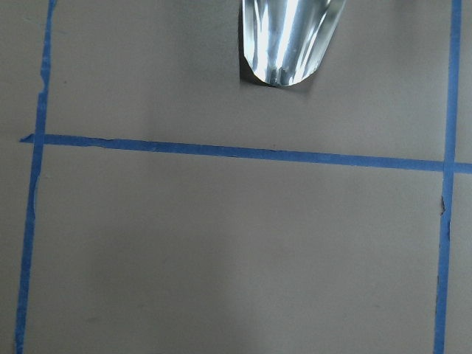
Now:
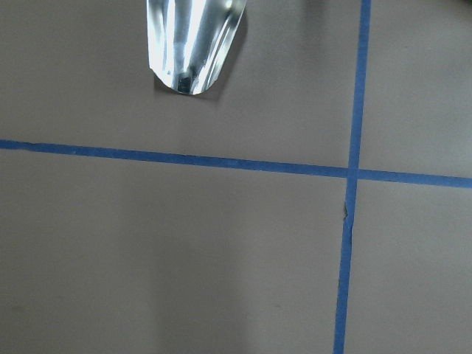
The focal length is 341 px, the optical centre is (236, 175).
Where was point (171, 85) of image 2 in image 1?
[264, 77]
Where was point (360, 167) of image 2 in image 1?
[456, 161]
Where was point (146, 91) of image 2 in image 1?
[231, 83]
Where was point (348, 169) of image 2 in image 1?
[444, 163]
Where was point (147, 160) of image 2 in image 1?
[234, 156]
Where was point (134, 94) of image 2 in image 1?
[218, 86]
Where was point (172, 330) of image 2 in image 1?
[265, 335]
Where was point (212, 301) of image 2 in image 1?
[308, 303]
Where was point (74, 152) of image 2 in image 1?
[154, 148]
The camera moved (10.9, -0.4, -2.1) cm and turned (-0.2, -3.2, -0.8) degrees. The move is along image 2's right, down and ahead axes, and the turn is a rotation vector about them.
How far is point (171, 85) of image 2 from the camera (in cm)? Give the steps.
In image 1: (264, 77)
Lens distortion: small
Corrected for the turn = (264, 77) rotated by (0.2, 3.2, 0.8) degrees = (285, 76)
Shift in x = 285 - 171 = 114 px
Pixels from centre = 285 - 236 = 49 px
Depth = (focal length × move right - pixels from centre × move ahead) / shift = (341 × 10.9 - 49 × (-2.1)) / 114 = (3716.9 - (-102.9)) / 114 = 3819.8 / 114 = 33.5 cm
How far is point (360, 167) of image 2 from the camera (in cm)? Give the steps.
In image 1: (456, 161)
Lens distortion: small
Corrected for the turn = (456, 161) rotated by (0.2, 3.2, 0.8) degrees = (484, 163)
Shift in x = 484 - 360 = 124 px
Pixels from centre = 484 - 236 = 248 px
Depth = (focal length × move right - pixels from centre × move ahead) / shift = (341 × 10.9 - 248 × (-2.1)) / 124 = (3716.9 - (-520.8)) / 124 = 4237.7 / 124 = 34.2 cm
